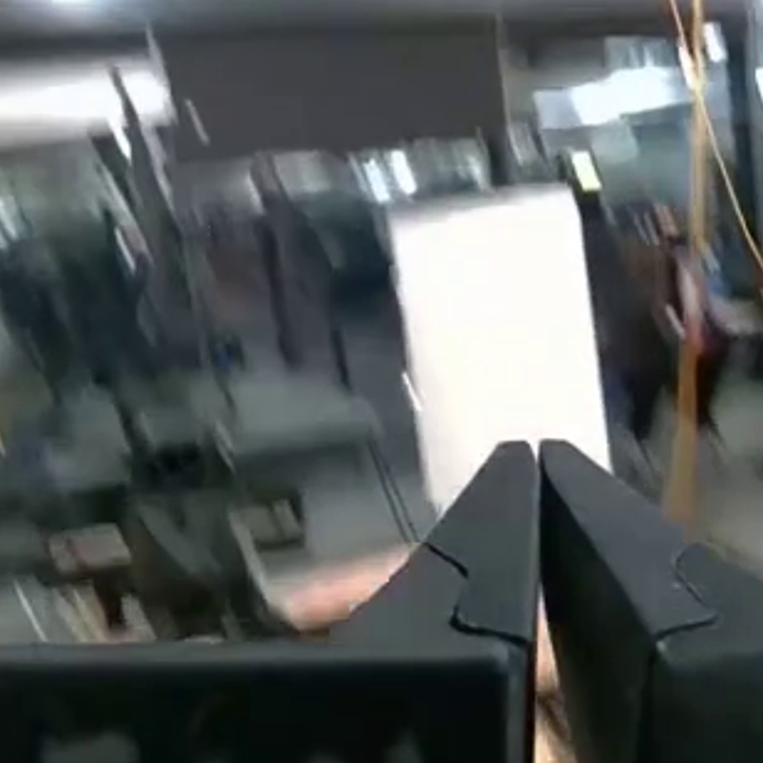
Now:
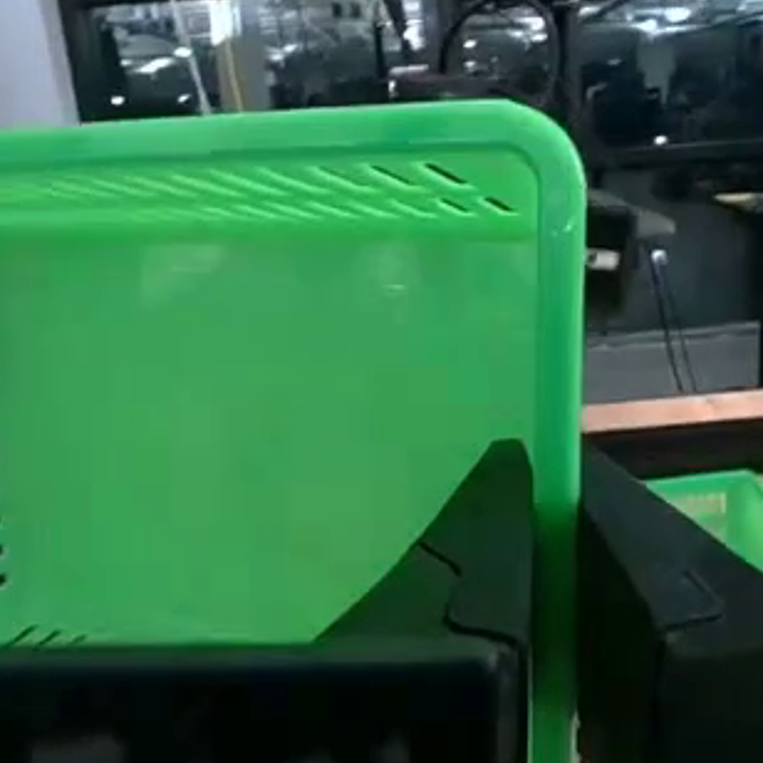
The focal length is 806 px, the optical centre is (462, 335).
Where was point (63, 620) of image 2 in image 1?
out of view
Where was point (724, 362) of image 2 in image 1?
hidden
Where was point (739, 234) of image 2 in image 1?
hidden
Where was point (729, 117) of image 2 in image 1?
hidden
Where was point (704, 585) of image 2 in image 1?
on the gripper
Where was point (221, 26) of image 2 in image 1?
out of view
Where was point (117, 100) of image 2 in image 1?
out of view
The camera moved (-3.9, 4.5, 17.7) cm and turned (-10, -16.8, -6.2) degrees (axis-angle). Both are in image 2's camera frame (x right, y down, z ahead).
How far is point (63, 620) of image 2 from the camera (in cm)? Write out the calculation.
Same point in image 1: out of view, so can't triangulate
Depth by eye ~ 18.3 cm
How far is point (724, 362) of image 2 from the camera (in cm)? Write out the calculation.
Same point in image 1: hidden, so can't triangulate
Depth by eye ~ 316.4 cm
